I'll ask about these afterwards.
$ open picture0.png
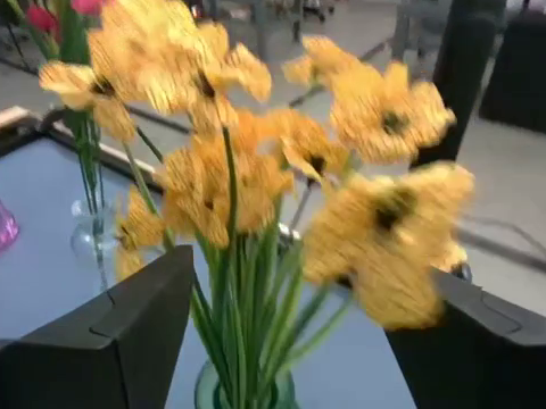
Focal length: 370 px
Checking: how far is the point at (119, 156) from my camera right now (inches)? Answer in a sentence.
The range from the camera to the point at (119, 156) is 23.0 inches.
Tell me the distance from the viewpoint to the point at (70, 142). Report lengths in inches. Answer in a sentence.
The z-distance from the camera to the point at (70, 142) is 24.6 inches.
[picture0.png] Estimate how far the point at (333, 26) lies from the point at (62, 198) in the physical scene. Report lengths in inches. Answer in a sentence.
A straight line from the point at (62, 198) to the point at (333, 26) would be 160.5 inches long.
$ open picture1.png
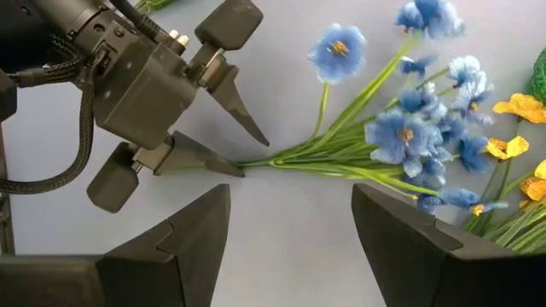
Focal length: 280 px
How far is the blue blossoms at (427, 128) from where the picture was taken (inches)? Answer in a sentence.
Along the camera's viewing axis, the blue blossoms at (427, 128) are 7.6 inches out.
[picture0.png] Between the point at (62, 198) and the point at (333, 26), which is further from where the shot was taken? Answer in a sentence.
Measured from the camera, the farther of the point at (333, 26) and the point at (62, 198) is the point at (333, 26).
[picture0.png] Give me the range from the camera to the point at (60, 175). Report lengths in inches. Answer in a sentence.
The depth of the point at (60, 175) is 22.5 inches.
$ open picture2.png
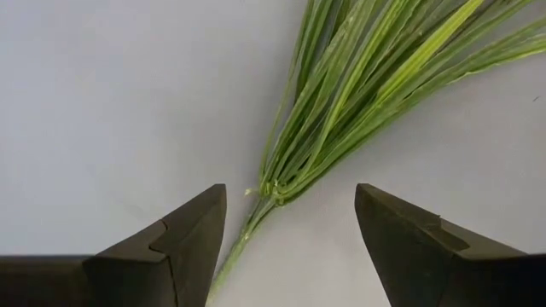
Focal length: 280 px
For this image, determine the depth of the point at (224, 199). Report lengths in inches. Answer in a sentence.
The point at (224, 199) is at a depth of 4.1 inches.
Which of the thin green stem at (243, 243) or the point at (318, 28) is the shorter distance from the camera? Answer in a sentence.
The nearer to the camera, of the thin green stem at (243, 243) and the point at (318, 28), is the point at (318, 28).
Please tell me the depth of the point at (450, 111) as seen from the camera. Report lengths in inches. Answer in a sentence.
The camera sees the point at (450, 111) at a depth of 4.7 inches.
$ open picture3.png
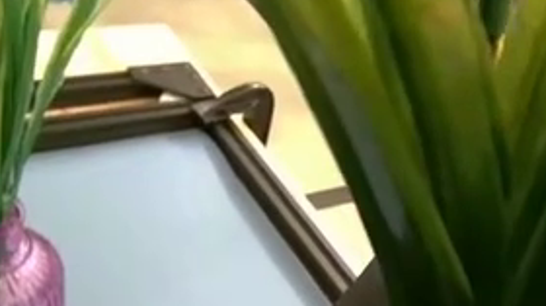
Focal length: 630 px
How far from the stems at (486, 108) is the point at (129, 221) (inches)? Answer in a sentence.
The stems at (486, 108) lie at a distance from the point at (129, 221) of about 17.4 inches.
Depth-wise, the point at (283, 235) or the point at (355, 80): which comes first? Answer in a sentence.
From the camera's viewpoint, the closer of the point at (283, 235) and the point at (355, 80) is the point at (355, 80).
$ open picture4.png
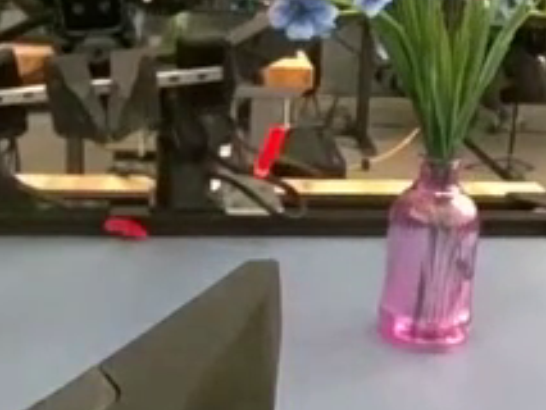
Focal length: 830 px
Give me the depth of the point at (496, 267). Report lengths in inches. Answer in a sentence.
The estimated depth of the point at (496, 267) from the camera is 27.9 inches.
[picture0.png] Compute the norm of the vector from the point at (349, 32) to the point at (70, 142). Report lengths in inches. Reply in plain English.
Straight-line distance, the point at (349, 32) to the point at (70, 142): 149.2 inches.
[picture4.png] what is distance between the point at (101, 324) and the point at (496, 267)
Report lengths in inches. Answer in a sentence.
Taking depth into account, the point at (101, 324) and the point at (496, 267) are 13.0 inches apart.
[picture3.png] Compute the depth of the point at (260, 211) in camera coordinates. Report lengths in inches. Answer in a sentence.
From where the picture was taken, the point at (260, 211) is about 20.2 inches away.
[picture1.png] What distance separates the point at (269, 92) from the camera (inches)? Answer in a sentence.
As far as I can tell, the point at (269, 92) is 11.2 inches from the camera.
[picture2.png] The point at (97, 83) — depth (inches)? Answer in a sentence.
The camera sees the point at (97, 83) at a depth of 5.8 inches.
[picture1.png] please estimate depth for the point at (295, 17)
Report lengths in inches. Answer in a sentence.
From where the picture was taken, the point at (295, 17) is about 11.8 inches away.
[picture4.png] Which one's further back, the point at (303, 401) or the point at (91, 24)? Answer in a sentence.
Of the point at (303, 401) and the point at (91, 24), the one with the larger depth is the point at (91, 24).
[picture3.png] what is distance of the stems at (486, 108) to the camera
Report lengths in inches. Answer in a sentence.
From the lens, the stems at (486, 108) are about 2.4 inches away.
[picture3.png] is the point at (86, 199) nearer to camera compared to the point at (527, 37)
no
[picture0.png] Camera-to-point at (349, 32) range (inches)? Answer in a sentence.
The z-distance from the camera to the point at (349, 32) is 150.9 inches.
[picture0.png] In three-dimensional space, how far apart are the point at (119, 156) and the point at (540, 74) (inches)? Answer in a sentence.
Between the point at (119, 156) and the point at (540, 74), the distance is 92.7 inches.
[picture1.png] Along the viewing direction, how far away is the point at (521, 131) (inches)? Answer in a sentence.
The point at (521, 131) is at a depth of 8.5 inches.
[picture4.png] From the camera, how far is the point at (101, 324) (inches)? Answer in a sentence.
The distance between the lens and the point at (101, 324) is 23.2 inches.
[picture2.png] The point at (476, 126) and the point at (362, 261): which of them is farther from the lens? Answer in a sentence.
Of the point at (476, 126) and the point at (362, 261), the one sitting further away is the point at (362, 261).
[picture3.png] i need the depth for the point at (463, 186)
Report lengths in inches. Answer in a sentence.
Looking through the camera, the point at (463, 186) is about 2.5 inches away.
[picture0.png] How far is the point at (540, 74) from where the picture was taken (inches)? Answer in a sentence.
The distance from the camera to the point at (540, 74) is 81.7 inches.
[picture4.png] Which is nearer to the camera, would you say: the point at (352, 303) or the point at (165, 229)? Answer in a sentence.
When the point at (352, 303) and the point at (165, 229) are compared by distance to the camera, the closer is the point at (352, 303).
